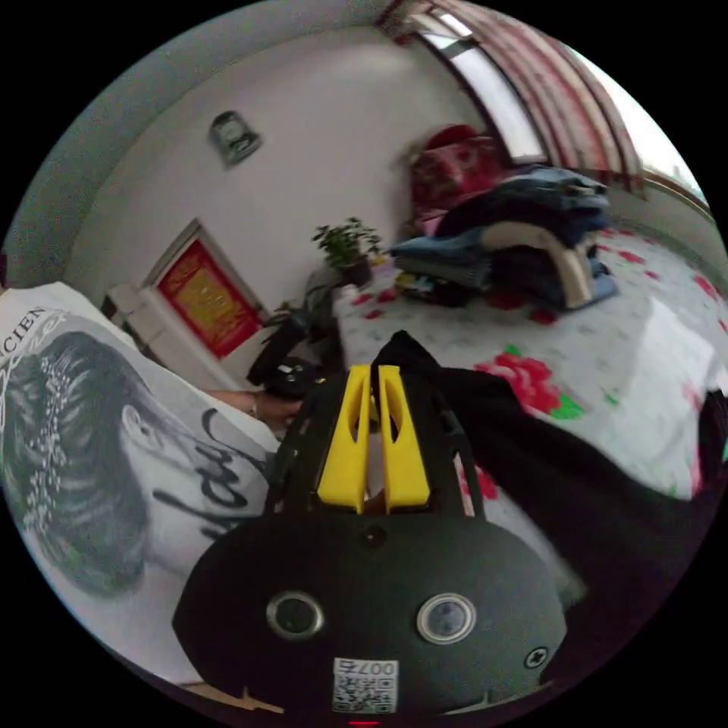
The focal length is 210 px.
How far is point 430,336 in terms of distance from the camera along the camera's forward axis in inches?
27.10

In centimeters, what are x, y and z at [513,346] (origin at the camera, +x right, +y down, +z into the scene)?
(40.8, -6.7, 48.9)

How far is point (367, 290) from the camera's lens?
130.9 cm

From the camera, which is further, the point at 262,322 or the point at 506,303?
the point at 262,322

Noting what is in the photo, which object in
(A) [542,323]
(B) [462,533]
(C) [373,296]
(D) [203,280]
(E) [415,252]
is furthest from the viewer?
(D) [203,280]

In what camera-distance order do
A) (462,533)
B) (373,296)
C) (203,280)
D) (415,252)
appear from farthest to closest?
(203,280)
(373,296)
(415,252)
(462,533)

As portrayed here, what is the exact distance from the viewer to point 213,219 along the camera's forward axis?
1204mm

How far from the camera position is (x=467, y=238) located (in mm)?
669

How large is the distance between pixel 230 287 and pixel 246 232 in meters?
0.581

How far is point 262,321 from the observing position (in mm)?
2017

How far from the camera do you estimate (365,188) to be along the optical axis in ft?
4.471

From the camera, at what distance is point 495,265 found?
0.635 m

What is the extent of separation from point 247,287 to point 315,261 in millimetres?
670

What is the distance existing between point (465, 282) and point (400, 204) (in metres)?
1.393

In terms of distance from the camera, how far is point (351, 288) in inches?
54.72

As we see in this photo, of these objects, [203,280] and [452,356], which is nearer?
[452,356]

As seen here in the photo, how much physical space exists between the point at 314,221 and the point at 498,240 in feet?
4.847

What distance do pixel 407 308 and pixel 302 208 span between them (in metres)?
1.312

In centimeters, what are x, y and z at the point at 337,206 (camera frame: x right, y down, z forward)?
(-20.5, -134.5, 142.0)

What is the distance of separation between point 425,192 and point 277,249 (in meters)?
1.282

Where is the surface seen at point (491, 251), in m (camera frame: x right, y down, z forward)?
(0.466, -0.436, 0.615)

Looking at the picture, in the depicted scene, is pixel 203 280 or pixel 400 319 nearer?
pixel 400 319

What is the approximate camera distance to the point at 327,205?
1.398 meters
